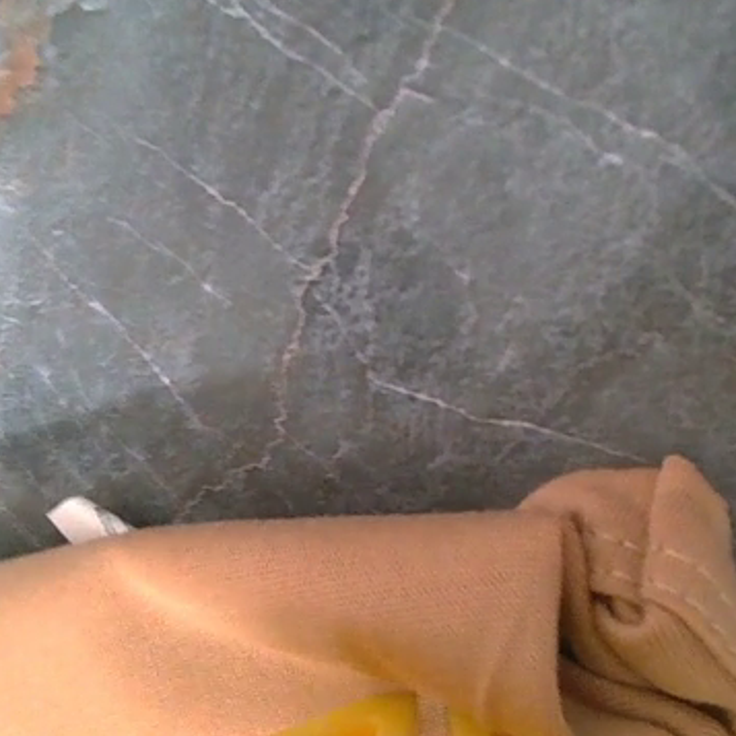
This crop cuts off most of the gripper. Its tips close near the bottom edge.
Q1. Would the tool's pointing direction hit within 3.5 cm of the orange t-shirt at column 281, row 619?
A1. yes

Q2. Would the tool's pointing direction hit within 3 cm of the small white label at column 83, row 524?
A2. no

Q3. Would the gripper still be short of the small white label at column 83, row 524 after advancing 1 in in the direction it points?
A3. yes

